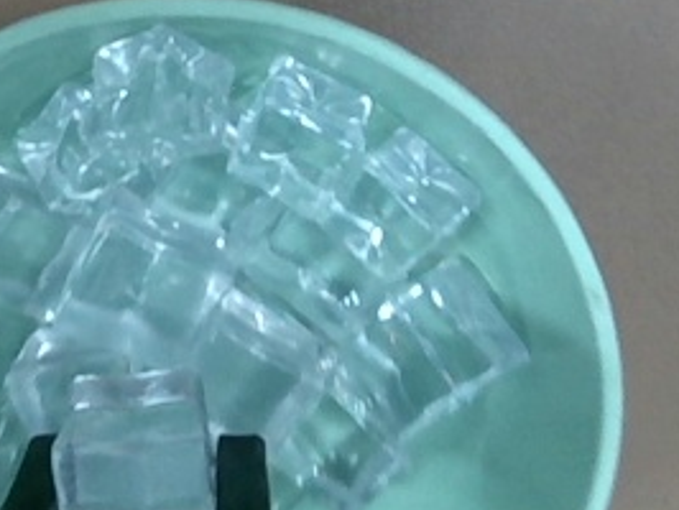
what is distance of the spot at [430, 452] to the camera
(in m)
Looks like 0.181 meters.
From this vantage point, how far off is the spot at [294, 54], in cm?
Close to 14.9 centimeters.
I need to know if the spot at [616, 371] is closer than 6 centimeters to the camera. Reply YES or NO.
NO
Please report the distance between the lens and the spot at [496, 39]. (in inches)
I'd estimate 7.5 inches.
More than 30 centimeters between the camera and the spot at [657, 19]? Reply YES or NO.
NO
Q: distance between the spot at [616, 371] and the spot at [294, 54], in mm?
Close to 68 millimeters.
